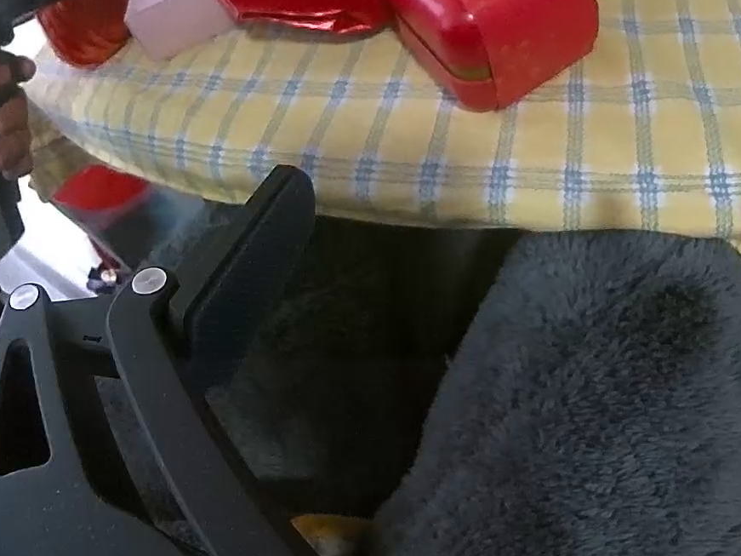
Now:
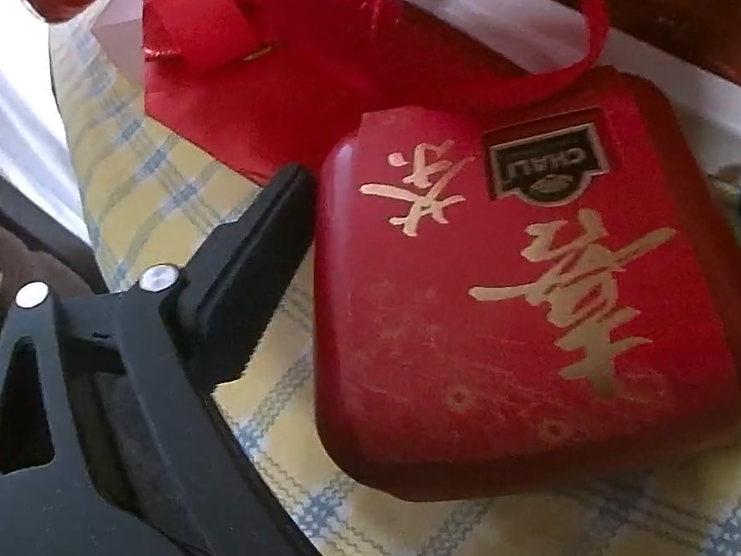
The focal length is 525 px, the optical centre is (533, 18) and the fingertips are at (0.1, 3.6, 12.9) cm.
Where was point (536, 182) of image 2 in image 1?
out of view
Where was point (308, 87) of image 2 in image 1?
out of view
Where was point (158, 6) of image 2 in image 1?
out of view
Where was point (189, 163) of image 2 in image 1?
[243, 67]
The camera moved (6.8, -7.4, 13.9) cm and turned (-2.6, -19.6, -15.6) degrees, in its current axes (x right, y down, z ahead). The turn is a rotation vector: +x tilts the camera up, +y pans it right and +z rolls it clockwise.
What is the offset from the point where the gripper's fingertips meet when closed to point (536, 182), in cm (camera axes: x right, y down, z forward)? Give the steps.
Match in image 1: out of view, so can't triangulate
Depth by eye ≈ 8.8 cm
Right of the camera = (x − centre x) × depth ÷ focal length = (536 − 533) × 8.8 ÷ 525 = 0.1 cm
Down from the camera = (y − centre y) × depth ÷ focal length = (182 − 18) × 8.8 ÷ 525 = 2.7 cm
Offset = (right, down, depth) − fingertips = (0.1, 2.7, 8.8) − (0.1, 3.6, 12.9) = (0.0, -0.9, -4.1) cm
Between the fingers? no
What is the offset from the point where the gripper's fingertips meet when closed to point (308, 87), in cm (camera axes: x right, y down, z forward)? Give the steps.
Match in image 1: out of view, so can't triangulate
Depth by eye ≈ 15.0 cm
Right of the camera ≈ -6.9 cm
Down from the camera ≈ 2.1 cm
Offset = (right, down, depth) − fingertips = (-6.9, 2.1, 15.0) − (0.1, 3.6, 12.9) = (-7.0, -1.5, 2.1) cm
Between the fingers? no
